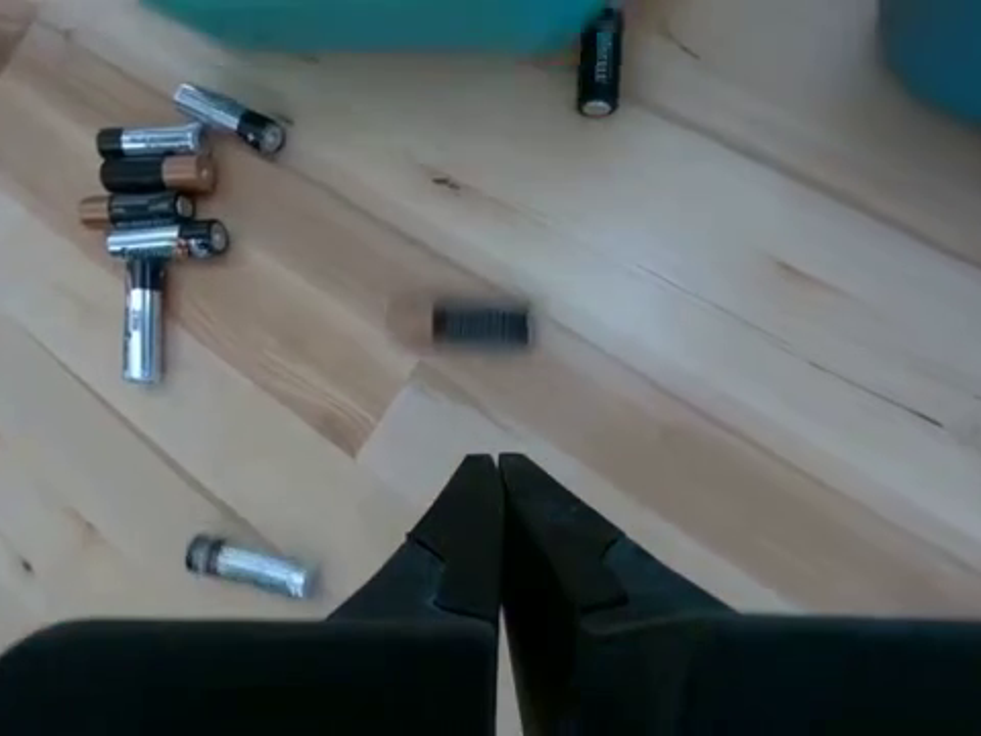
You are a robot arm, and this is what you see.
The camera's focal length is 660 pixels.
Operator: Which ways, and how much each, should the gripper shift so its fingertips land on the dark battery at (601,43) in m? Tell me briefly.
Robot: You'd move 0.05 metres right, 0.08 metres up and 0.15 metres forward.
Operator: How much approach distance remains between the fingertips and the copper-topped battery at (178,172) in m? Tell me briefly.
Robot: It's 0.18 metres.
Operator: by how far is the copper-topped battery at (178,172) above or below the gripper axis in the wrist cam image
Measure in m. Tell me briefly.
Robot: About 0.04 metres up.
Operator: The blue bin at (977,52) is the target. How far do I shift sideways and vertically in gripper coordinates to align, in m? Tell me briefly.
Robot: The gripper should go 0.13 metres right and 0.07 metres up.
